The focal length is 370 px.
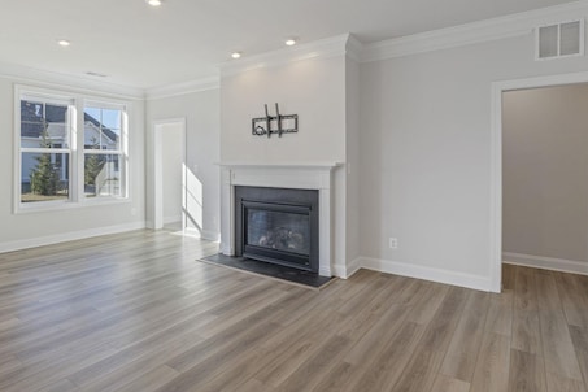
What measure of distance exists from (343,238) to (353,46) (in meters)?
2.19

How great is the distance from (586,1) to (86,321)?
499 cm

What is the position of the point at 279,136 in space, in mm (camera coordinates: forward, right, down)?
(4545, -200, -747)

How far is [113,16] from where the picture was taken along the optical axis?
10.4ft

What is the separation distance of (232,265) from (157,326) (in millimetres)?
1747

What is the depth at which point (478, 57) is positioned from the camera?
12.8 feet

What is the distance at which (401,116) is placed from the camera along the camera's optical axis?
4.32 meters

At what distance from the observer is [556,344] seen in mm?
2919

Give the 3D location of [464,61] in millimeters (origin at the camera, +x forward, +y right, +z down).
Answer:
(3965, 1730, -1405)

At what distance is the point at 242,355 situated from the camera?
250 cm

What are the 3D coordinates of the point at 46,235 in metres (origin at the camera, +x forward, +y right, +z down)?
(5.29, -3.88, 0.62)

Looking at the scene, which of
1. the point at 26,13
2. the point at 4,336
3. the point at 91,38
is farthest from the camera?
the point at 91,38

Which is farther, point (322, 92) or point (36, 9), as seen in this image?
point (322, 92)

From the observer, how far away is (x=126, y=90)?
20.6 feet

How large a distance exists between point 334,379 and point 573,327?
2113mm

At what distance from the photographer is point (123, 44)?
13.0 feet

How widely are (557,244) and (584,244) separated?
24 cm

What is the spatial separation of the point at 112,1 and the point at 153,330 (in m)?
2.75

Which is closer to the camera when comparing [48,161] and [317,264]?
[317,264]

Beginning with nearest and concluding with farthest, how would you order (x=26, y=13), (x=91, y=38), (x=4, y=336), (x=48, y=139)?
1. (x=4, y=336)
2. (x=26, y=13)
3. (x=91, y=38)
4. (x=48, y=139)

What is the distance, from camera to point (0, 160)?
15.4 ft

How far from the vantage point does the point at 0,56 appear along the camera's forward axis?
4259 millimetres

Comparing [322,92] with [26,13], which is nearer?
[26,13]
